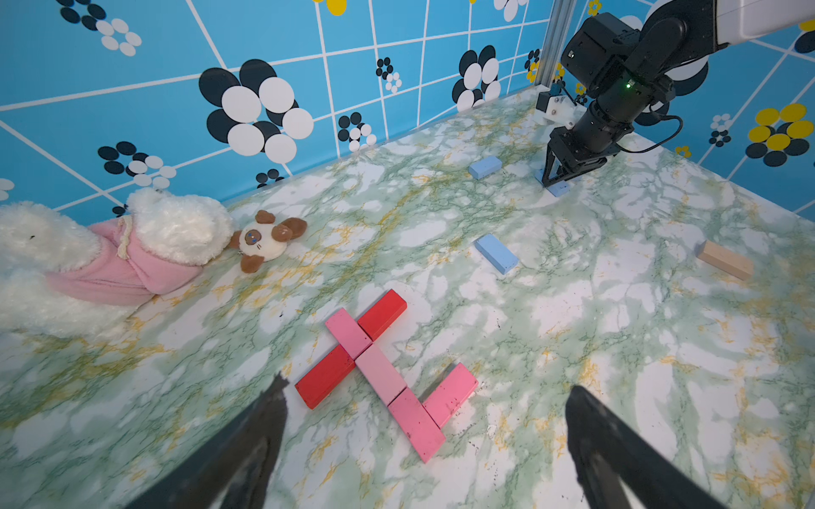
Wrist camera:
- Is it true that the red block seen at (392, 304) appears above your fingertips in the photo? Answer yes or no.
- Yes.
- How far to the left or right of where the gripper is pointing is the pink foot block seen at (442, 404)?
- 0.024 meters right, more or less.
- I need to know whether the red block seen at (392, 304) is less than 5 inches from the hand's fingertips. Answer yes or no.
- no
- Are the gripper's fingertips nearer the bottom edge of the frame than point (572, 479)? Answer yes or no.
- No.
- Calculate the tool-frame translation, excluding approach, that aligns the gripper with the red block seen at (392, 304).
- Shift 0.038 meters left and 0.154 meters down.
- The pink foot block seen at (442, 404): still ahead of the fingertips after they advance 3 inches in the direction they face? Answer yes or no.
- yes
